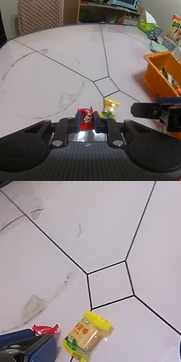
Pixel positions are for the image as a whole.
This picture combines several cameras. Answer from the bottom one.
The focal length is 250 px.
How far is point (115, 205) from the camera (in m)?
0.323
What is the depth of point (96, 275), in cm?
26.8
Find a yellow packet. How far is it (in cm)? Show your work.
Location: (88, 337)
Endpoints: (71, 356), (102, 318)
Size in pixels = √((102 − 71)² + (356 − 318)²) = 49 px
Physical size ≈ 4.6 cm
Distance from the camera = focal length × physical size / size in pixels = 250 × 4.6 / 49 = 23.5 cm
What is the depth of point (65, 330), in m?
0.242
